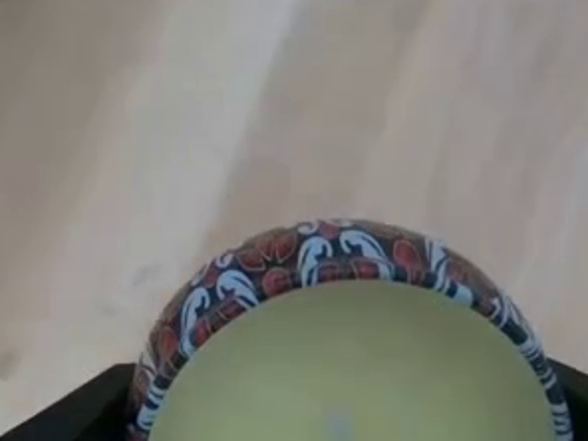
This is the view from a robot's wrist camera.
How far away from the viewer does the surface at (350, 44) sit? In cm, please.
~25.6cm
Which of these is closer to the viewer: the surface at (352, 392) or the surface at (46, 78)?
the surface at (352, 392)
depth of the surface at (64, 336)
In cm, please.
~23.6cm
